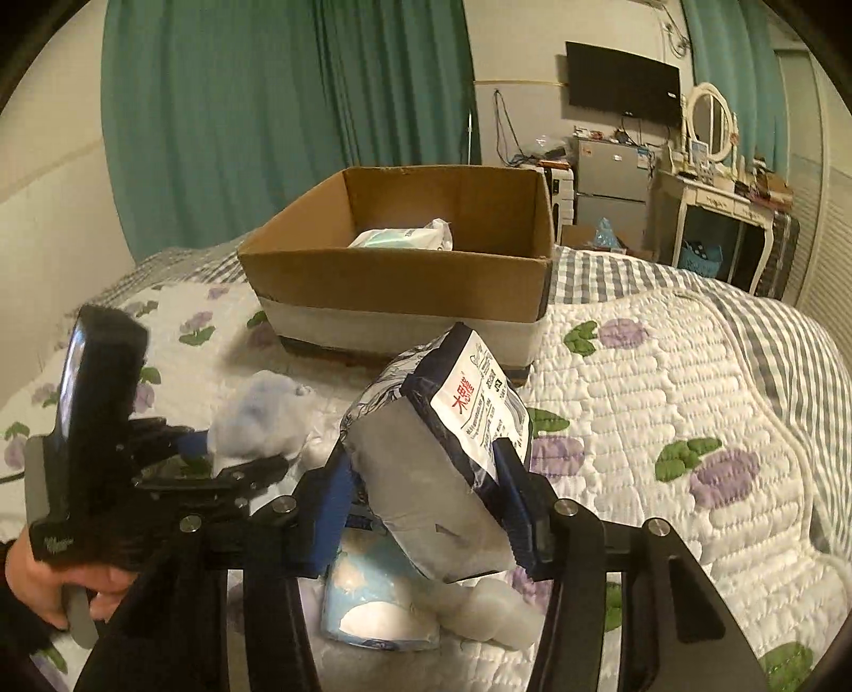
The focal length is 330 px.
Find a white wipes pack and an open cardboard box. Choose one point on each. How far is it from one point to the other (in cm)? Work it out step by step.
White wipes pack: at (404, 237), depth ~ 28.4 cm
Open cardboard box: at (394, 281), depth ~ 18.6 cm
Gap across the image ~ 6.5 cm
Depth gap = 28.4 - 18.6 = 9.8 cm
Distance = sqrt(gap across the image**2 + depth gap**2) = sqrt(6.5**2 + 9.8**2) = 11.8 cm
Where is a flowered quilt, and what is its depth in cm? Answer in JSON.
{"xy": [665, 384], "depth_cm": 18.4}
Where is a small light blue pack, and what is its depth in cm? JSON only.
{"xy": [372, 601], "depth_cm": 11.3}
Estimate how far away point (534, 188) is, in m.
0.28
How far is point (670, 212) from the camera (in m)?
1.31
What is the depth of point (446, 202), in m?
0.32
